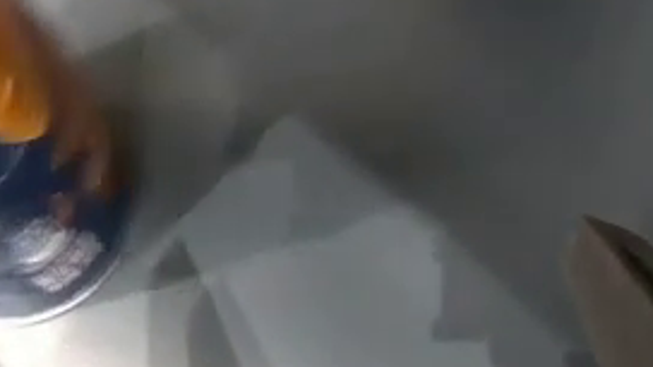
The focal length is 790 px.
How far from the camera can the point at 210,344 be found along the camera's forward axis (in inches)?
8.08

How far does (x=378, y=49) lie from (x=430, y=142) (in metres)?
0.034

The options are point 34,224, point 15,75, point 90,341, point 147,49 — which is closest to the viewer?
point 15,75

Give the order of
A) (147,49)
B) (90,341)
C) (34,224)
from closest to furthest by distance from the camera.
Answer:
1. (34,224)
2. (90,341)
3. (147,49)

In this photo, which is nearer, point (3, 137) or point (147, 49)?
point (3, 137)

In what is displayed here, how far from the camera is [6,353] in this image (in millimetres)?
204

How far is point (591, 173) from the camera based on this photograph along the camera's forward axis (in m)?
0.224

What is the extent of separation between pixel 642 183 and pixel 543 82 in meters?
0.038

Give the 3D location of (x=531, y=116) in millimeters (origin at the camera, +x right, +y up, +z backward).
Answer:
(55, 18, -231)

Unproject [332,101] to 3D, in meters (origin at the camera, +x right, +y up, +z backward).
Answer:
(0.001, 0.023, -0.233)

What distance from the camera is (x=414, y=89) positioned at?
23.5cm

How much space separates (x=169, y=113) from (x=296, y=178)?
1.71 inches

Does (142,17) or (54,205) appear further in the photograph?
(142,17)

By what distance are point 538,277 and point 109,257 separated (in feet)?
0.375

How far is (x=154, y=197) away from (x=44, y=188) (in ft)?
0.207

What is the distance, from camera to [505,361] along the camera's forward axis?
0.204m

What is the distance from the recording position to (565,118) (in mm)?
231

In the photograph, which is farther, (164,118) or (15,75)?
(164,118)

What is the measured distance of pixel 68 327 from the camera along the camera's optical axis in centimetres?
20.7

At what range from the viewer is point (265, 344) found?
0.205 metres

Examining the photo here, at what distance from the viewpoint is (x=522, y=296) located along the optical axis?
0.211 metres

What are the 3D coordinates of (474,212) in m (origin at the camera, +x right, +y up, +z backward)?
(0.039, -0.008, -0.220)

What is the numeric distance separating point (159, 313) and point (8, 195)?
0.235ft
